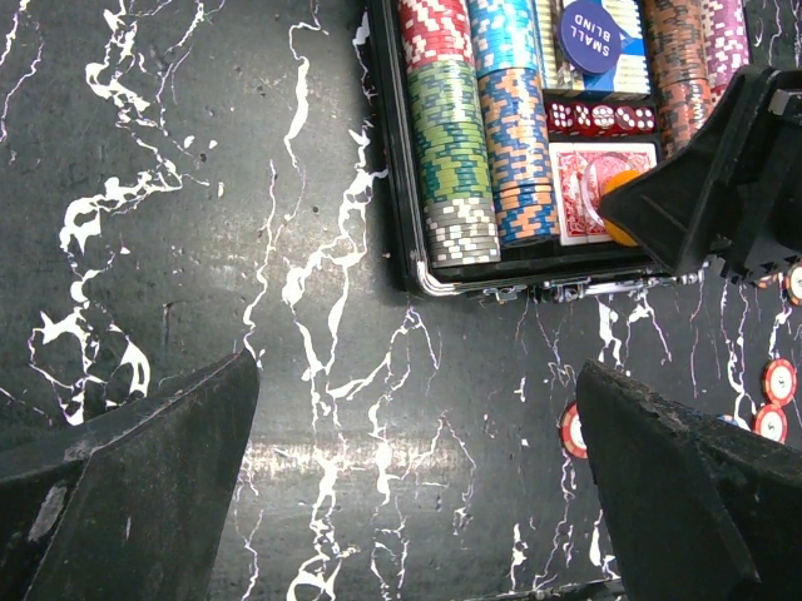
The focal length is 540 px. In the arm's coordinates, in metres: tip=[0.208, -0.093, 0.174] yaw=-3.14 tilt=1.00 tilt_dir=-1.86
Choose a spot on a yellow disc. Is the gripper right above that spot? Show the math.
Yellow disc: at (620, 238)
Where the gripper would land: (296, 354)
Offset right in the image ≈ 0.196 m
Offset up in the image ≈ 0.073 m
Image right, in the arm's axes = (cos(yaw), sin(yaw)) = (cos(-3.14), sin(-3.14)) = (-1.000, -0.002)
Image up, in the arm's axes = (-sin(yaw), cos(yaw)) = (0.002, -1.000)
Move = offset right × image right + offset up × image up = 0.196 × (-1.000, -0.002) + 0.073 × (0.002, -1.000) = (-0.196, -0.073) m
New position = tip + move = (0.208, -0.093) + (-0.196, -0.073) = (0.012, -0.166) m
Distance to move = √((-0.196)² + (-0.073)²) = 0.209 m
Lined up (within 0.02 m)? 0.209 ≥ 0.02, so no
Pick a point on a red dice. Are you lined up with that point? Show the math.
Red dice: at (562, 115)
Where the gripper would land: (296, 354)
Offset right in the image ≈ 0.156 m
Offset up in the image ≈ 0.149 m
Image right, in the arm's axes = (cos(yaw), sin(yaw)) = (cos(-3.14), sin(-3.14)) = (-1.000, -0.002)
Image up, in the arm's axes = (-sin(yaw), cos(yaw)) = (0.002, -1.000)
Move = offset right × image right + offset up × image up = 0.156 × (-1.000, -0.002) + 0.149 × (0.002, -1.000) = (-0.156, -0.149) m
New position = tip + move = (0.208, -0.093) + (-0.156, -0.149) = (0.052, -0.242) m
Distance to move = √((-0.156)² + (-0.149)²) = 0.216 m
Lined up (within 0.02 m)? 0.216 ≥ 0.02, so no
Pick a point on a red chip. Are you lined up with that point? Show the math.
Red chip: at (780, 372)
Where the gripper would land: (296, 354)
Offset right in the image ≈ 0.404 m
Offset up in the image ≈ -0.019 m
Image right, in the arm's axes = (cos(yaw), sin(yaw)) = (cos(-3.14), sin(-3.14)) = (-1.000, -0.002)
Image up, in the arm's axes = (-sin(yaw), cos(yaw)) = (0.002, -1.000)
Move = offset right × image right + offset up × image up = 0.404 × (-1.000, -0.002) + (-0.019) × (0.002, -1.000) = (-0.404, 0.018) m
New position = tip + move = (0.208, -0.093) + (-0.404, 0.018) = (-0.196, -0.075) m
Distance to move = √((-0.404)² + 0.018²) = 0.404 m
Lined up (within 0.02 m)? 0.404 ≥ 0.02, so no
